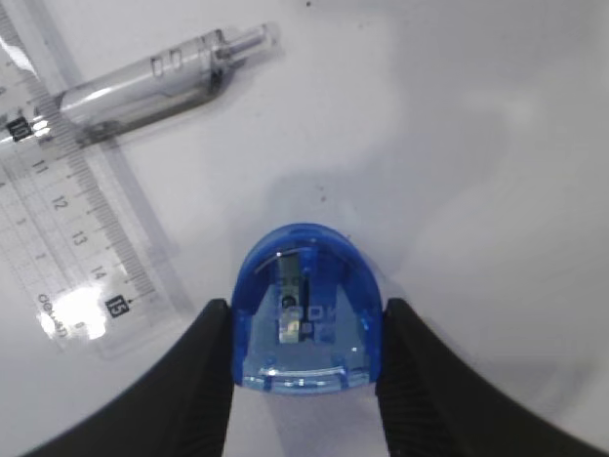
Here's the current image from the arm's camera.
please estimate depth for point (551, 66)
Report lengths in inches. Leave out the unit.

5.3

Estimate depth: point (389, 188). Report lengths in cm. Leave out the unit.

13.6

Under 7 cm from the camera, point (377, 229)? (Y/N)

N

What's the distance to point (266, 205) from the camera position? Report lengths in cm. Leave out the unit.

13.5

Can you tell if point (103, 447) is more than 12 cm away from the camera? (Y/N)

N

